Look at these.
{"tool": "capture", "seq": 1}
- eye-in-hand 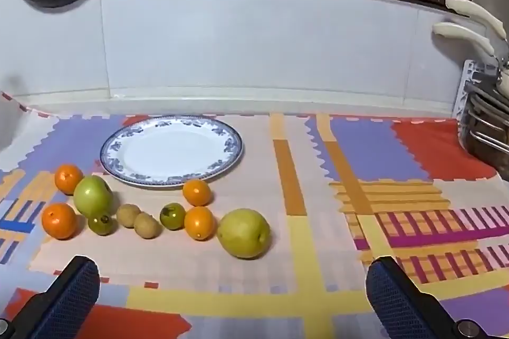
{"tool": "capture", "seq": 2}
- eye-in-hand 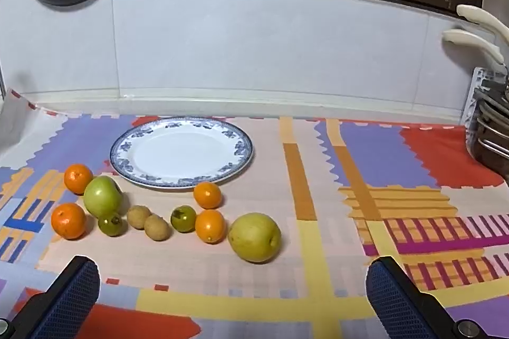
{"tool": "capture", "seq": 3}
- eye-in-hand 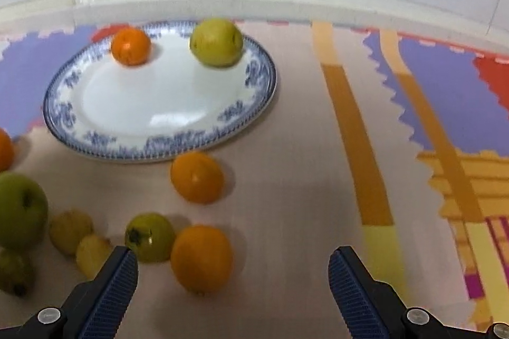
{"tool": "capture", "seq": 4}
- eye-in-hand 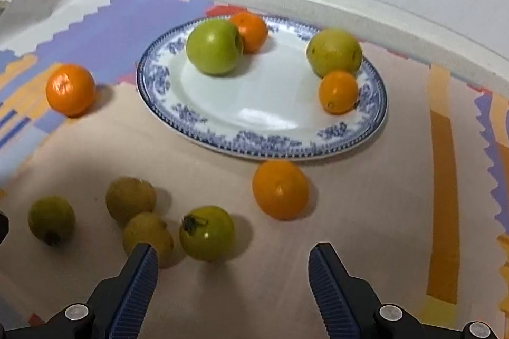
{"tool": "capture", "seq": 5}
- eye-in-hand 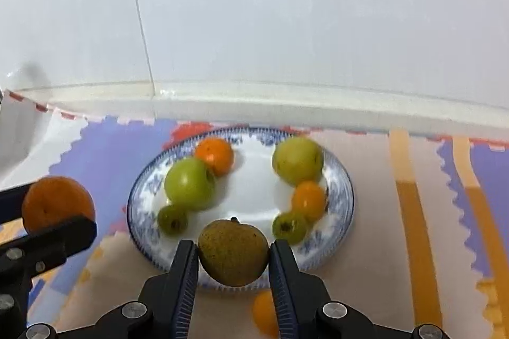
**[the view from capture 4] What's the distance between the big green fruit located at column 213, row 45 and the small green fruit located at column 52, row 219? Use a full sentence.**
A straight line from the big green fruit located at column 213, row 45 to the small green fruit located at column 52, row 219 would be 17cm long.

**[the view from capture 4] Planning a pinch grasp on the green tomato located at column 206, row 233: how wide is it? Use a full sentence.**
A grasp on the green tomato located at column 206, row 233 requires a jaw opening of about 3cm.

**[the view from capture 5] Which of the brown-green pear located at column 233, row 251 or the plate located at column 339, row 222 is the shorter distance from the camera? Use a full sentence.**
Checking the brown-green pear located at column 233, row 251 against the plate located at column 339, row 222, the one with less depth is the brown-green pear.

